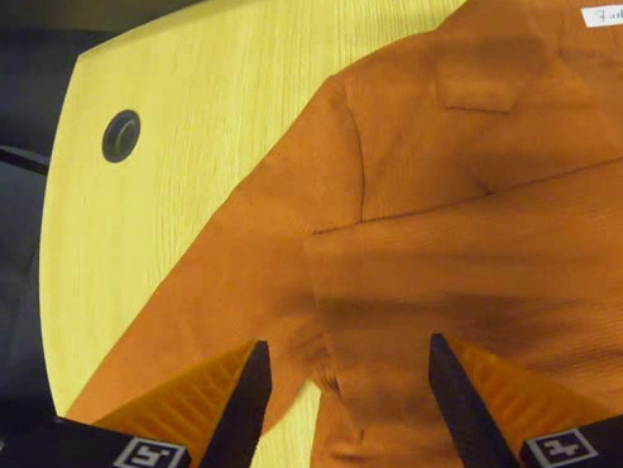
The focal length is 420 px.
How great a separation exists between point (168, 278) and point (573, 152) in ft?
0.954

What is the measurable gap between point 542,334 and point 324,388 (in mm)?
133

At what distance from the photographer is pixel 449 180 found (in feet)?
0.679

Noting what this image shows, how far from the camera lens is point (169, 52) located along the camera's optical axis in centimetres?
33.3

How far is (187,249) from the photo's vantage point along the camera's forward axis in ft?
0.964

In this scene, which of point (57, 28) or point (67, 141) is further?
point (67, 141)

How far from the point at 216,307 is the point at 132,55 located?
306 millimetres

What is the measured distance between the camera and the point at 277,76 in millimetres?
276

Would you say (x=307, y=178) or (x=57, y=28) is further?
(x=57, y=28)

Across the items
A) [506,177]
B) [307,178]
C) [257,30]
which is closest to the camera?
[506,177]

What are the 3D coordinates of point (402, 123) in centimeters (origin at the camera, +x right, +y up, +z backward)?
(5.2, 7.1, -22.0)

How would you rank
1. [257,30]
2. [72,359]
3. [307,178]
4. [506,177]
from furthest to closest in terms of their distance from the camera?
1. [72,359]
2. [257,30]
3. [307,178]
4. [506,177]

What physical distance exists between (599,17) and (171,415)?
31.2cm

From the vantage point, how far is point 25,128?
1.578 feet

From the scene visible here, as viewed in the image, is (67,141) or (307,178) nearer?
(307,178)

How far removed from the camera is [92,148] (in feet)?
1.205

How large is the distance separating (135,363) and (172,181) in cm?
18.4

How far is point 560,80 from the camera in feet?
0.593

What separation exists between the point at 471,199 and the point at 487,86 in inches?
2.97

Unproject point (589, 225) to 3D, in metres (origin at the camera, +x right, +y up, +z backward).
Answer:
(0.136, 0.000, -0.167)

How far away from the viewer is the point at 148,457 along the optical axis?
7.4 cm

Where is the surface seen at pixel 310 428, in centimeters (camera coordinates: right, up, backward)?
(-0.4, -15.2, -25.0)

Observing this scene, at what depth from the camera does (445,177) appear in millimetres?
208
